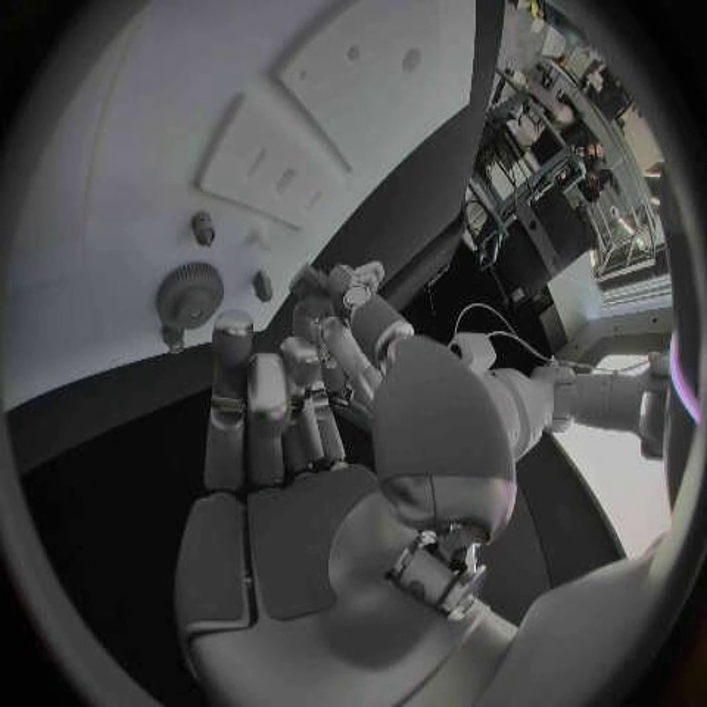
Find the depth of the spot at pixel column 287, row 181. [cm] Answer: Close to 12.1 cm.
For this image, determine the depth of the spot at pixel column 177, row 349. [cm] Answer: I'd estimate 14.8 cm.
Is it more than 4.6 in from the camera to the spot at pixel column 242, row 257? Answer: Yep
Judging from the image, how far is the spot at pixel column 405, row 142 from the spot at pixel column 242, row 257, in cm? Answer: About 18.7 cm.
